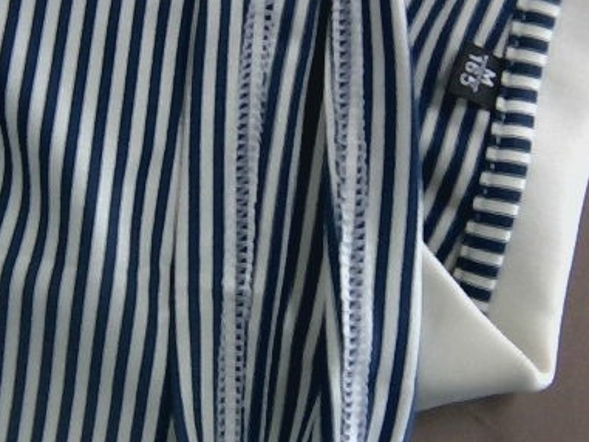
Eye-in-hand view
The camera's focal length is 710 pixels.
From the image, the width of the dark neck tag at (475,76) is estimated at fourteen millimetres.
